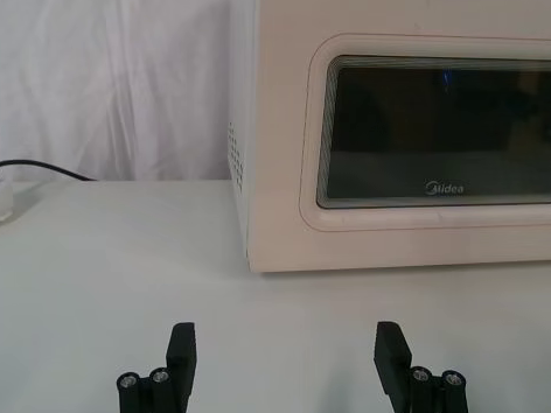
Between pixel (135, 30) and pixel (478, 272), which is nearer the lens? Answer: pixel (478, 272)
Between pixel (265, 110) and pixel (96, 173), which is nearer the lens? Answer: pixel (265, 110)
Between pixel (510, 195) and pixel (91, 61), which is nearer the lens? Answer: pixel (510, 195)
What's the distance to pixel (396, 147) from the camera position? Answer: 373 millimeters
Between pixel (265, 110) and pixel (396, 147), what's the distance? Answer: 113 millimeters
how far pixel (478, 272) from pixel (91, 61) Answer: 531 millimeters
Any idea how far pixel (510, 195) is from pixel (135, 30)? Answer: 487 millimeters
